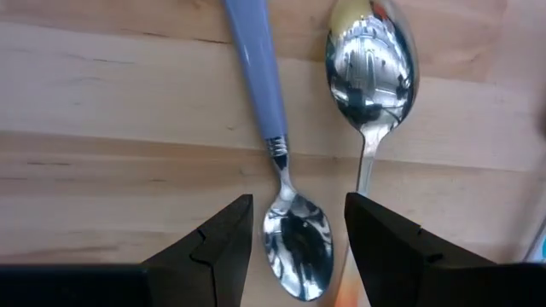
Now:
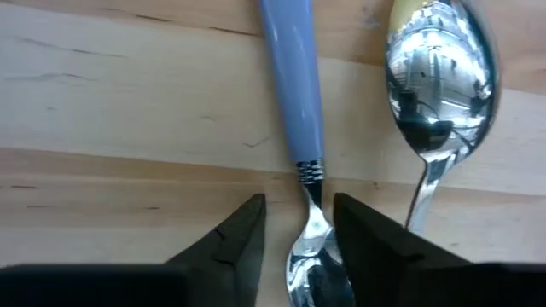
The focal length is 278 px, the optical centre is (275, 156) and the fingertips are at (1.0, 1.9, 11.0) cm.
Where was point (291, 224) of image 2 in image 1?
[266, 193]
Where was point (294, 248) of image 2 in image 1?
[269, 211]
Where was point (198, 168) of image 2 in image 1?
[191, 147]
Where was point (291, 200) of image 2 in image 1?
[265, 172]
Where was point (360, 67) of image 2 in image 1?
[312, 64]
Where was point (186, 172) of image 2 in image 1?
[182, 151]
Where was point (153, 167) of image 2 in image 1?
[157, 147]
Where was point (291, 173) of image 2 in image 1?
[263, 150]
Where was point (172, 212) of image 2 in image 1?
[173, 184]
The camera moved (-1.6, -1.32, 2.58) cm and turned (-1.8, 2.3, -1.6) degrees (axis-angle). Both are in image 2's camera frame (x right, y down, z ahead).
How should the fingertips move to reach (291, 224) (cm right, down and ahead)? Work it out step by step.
In image 1: (266, 193)
Lens distortion: small
With the camera's turn undone = (266, 193) rotated by (1.8, -2.3, 1.6) degrees = (254, 184)
Disparity in y = 184 - 224 = -40 px
Pixels from centre = 184 - 156 = 28 px
Depth = (focal length * move down - pixels from centre * move ahead) / disparity = (278 * (-1.32) - 28 * 2.58) / (-40) = (-366.96 - 72.24) / (-40) = -439.2 / (-40) = 11.0 cm
Right of the camera = (x - centre x) * depth / focal length = (291 - 275) * 11.0 / 278 = 0.6 cm
Down from the camera = (y - centre y) * depth / focal length = (224 - 156) * 11.0 / 278 = 2.7 cm
Offset = (right, down, depth) - fingertips = (0.6, 2.7, 11.0) - (1.0, 1.9, 11.0) = (-0.4, 0.8, 0.0) cm
Would closing now pinch that exact spot? yes
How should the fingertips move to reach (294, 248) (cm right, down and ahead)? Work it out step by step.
In image 1: (269, 211)
Lens distortion: small
With the camera's turn undone = (269, 211) rotated by (1.8, -2.3, 1.6) degrees = (256, 202)
Disparity in y = 202 - 248 = -46 px
Pixels from centre = 202 - 156 = 46 px
Depth = (focal length * move down - pixels from centre * move ahead) / disparity = (278 * (-1.32) - 46 * 2.58) / (-46) = (-366.96 - 118.68) / (-46) = -485.64 / (-46) = 10.6 cm
Right of the camera = (x - centre x) * depth / focal length = (294 - 275) * 10.6 / 278 = 0.7 cm
Down from the camera = (y - centre y) * depth / focal length = (248 - 156) * 10.6 / 278 = 3.5 cm
Offset = (right, down, depth) - fingertips = (0.7, 3.5, 10.6) - (1.0, 1.9, 11.0) = (-0.3, 1.6, -0.4) cm
Would closing now pinch that exact spot? maybe
